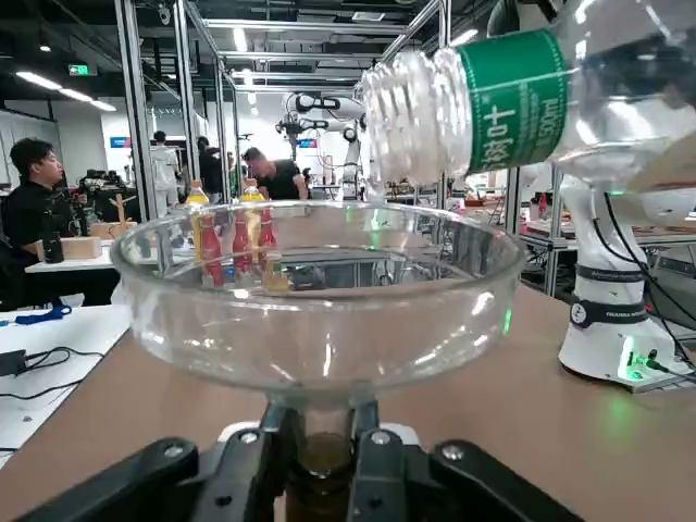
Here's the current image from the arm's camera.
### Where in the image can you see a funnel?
(315, 344)

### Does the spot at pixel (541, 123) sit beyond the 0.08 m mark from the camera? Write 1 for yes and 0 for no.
1

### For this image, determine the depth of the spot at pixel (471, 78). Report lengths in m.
0.190 m.

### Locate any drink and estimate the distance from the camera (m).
(517, 100), 0.188 m

